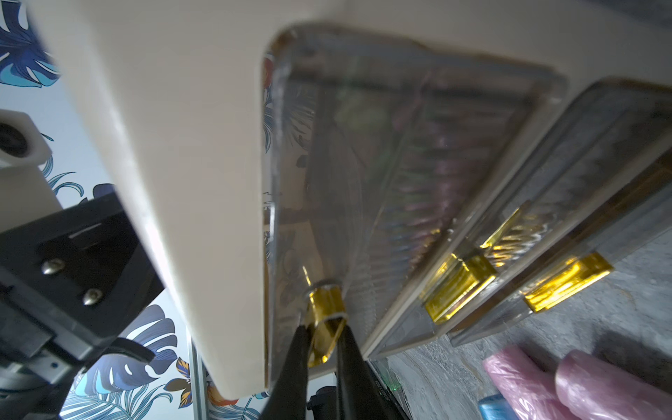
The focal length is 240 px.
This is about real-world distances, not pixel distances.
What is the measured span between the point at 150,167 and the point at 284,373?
61mm

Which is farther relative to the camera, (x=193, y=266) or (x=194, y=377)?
(x=194, y=377)

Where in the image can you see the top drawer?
(382, 163)

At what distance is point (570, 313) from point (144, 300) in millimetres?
296

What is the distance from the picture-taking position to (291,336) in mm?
109

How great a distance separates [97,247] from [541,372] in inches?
12.87

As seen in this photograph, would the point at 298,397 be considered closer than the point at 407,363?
Yes

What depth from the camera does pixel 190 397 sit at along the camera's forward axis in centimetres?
64.8

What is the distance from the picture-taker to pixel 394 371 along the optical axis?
0.420 meters

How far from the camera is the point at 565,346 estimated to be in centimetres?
18.4

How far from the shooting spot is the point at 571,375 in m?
0.154

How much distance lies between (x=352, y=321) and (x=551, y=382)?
18.9 cm

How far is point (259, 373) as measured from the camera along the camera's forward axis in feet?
0.403

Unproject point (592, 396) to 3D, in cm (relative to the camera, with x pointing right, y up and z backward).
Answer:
(16.5, -11.0, -14.5)

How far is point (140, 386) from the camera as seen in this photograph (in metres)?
0.614

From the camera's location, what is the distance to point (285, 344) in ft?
0.367

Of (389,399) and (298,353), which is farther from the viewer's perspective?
(389,399)

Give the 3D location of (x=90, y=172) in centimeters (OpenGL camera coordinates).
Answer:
(-53.4, 7.1, -53.3)
